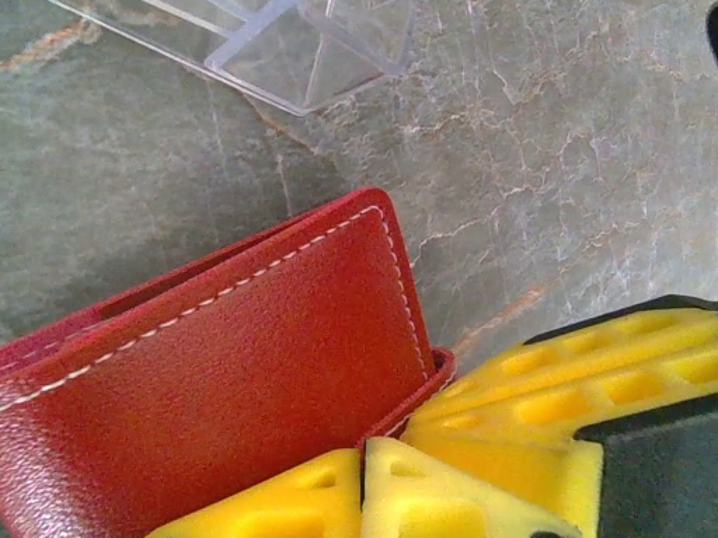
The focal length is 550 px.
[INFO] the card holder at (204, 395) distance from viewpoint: 78 millimetres.
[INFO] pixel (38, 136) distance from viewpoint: 77 millimetres.
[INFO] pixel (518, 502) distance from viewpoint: 70 millimetres.
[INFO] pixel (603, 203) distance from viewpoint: 187 millimetres.
